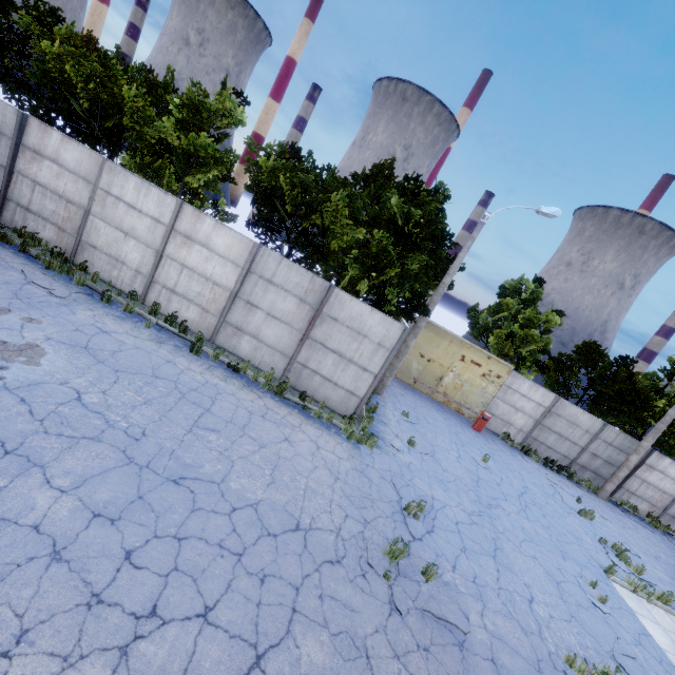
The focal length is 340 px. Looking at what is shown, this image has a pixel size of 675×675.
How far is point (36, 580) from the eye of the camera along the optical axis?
12.4ft

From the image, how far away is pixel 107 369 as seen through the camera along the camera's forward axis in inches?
299

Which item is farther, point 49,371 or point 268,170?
point 268,170

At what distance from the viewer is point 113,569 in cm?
425

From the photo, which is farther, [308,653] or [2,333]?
[2,333]

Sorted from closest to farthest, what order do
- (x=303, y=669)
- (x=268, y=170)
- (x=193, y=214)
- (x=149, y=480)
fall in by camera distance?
(x=303, y=669) → (x=149, y=480) → (x=193, y=214) → (x=268, y=170)

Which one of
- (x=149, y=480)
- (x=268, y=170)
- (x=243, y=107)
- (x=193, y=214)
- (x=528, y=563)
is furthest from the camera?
(x=268, y=170)

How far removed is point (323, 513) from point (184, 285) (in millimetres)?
8412

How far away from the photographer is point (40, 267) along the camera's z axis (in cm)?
1029

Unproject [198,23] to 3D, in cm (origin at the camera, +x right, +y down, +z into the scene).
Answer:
(-3203, -7246, 7794)

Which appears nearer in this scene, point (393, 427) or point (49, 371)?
point (49, 371)

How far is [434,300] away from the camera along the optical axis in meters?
14.5

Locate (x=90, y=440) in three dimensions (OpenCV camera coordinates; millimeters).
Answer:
(-4214, 1752, 5750)

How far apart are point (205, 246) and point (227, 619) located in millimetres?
9759

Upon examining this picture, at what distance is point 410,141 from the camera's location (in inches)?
3076

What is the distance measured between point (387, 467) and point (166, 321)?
27.2 feet

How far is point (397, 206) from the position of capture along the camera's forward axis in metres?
12.4

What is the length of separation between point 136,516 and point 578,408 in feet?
71.1

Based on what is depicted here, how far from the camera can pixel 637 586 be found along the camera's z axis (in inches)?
420

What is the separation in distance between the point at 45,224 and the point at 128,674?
13.2 m

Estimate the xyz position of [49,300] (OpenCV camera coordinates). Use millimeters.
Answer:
(-7632, -991, 8930)

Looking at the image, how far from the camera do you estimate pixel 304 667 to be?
4344mm

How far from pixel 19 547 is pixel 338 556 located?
15.2ft
